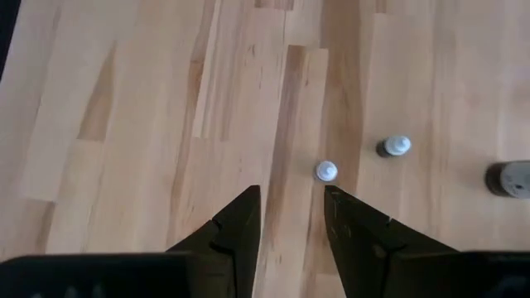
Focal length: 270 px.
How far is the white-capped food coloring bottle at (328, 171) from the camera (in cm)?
24.7
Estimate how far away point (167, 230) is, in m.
0.273
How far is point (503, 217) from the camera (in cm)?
26.0
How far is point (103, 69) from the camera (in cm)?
29.6
